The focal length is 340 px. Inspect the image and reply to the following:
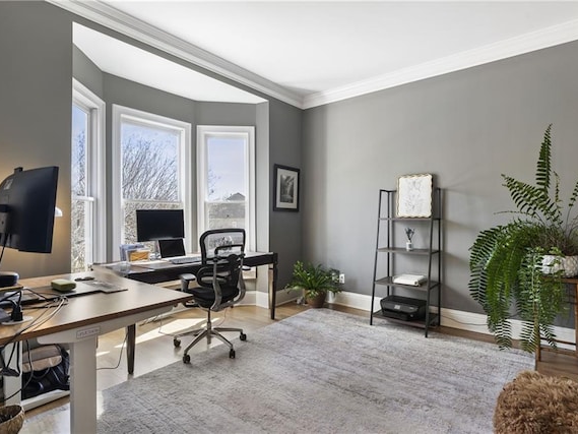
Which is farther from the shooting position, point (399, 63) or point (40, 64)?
point (399, 63)

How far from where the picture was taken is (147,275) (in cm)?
266

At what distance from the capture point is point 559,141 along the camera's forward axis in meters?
2.83

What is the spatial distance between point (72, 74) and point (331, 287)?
3252mm

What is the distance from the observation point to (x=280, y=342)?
2.98m

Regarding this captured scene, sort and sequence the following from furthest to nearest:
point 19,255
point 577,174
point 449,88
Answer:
point 449,88
point 577,174
point 19,255

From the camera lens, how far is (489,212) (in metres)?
3.16

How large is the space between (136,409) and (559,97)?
394cm

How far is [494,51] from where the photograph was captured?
3.11 m

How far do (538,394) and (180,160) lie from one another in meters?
3.98

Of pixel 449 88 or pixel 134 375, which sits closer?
pixel 134 375

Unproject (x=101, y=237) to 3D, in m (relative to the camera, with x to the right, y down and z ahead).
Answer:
(-1.85, 0.20, 3.38)

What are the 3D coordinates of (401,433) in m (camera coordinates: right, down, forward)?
(0.59, 1.13, 1.75)

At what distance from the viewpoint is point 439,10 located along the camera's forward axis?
2.55 meters

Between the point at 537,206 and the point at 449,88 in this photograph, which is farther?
the point at 449,88

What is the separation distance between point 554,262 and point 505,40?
2059 mm

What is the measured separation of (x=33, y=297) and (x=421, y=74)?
3.75m

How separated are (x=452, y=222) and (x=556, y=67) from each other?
61.9 inches

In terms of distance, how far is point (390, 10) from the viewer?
256 centimetres

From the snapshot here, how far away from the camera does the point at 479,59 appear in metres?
3.20

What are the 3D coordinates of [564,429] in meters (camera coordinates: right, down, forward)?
(0.65, 0.50, 0.78)

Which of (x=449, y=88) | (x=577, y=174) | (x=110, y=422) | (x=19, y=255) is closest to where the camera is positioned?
(x=110, y=422)

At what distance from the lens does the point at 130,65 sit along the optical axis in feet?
10.6
